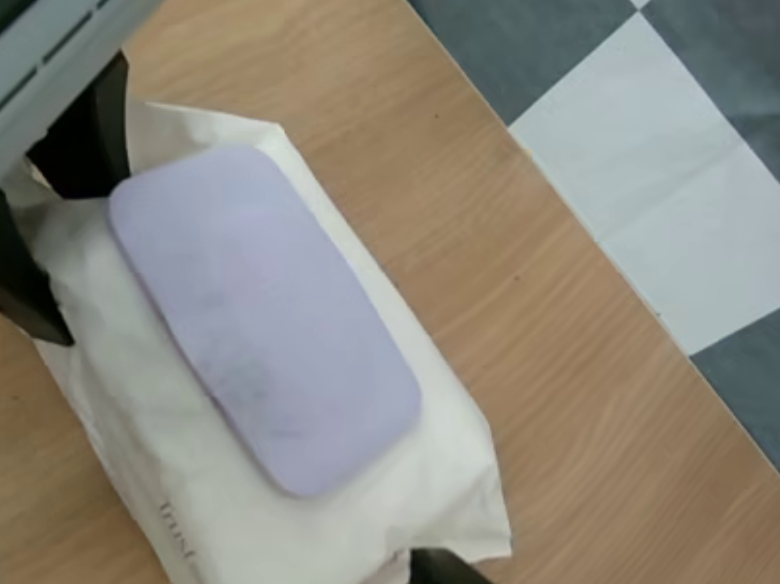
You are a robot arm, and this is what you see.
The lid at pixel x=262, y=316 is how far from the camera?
22.6 cm
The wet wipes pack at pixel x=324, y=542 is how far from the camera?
22.3 cm
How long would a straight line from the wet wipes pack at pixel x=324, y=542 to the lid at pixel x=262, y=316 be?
7.0 cm
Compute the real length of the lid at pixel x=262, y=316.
11.1 cm
